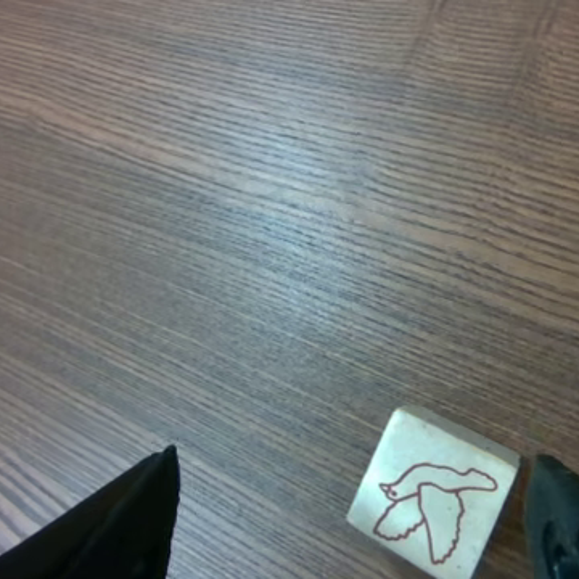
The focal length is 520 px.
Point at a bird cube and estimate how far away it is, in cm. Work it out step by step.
Location: (441, 473)
Opposite edges: (370, 465), (494, 521)
Apparent span = sqrt((494 - 370)**2 + (521 - 465)**2) = 136 px
Real span ~ 3.0 cm
Depth = focal length * real span / apparent span = 520 * 3.0 / 136 = 11.5 cm
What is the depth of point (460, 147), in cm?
16.3
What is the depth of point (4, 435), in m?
0.201
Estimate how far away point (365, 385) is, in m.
0.157
